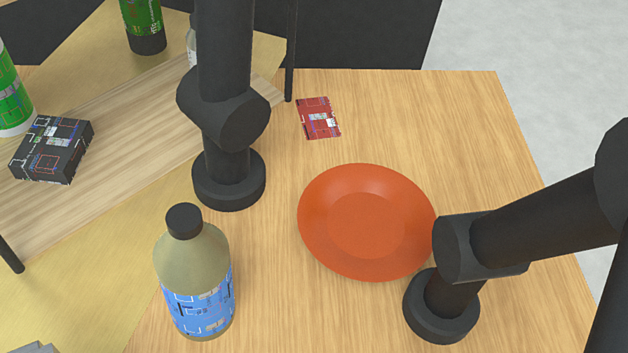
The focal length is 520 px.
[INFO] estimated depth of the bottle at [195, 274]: 45.3 centimeters
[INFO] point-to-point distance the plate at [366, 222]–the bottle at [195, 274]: 27.9 centimeters
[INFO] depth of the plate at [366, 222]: 67.0 centimeters
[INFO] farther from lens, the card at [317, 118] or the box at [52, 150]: the card
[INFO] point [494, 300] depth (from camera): 62.1 centimeters
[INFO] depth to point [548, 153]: 183.9 centimeters
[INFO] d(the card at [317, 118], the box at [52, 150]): 36.6 centimeters
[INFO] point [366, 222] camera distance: 67.0 centimeters
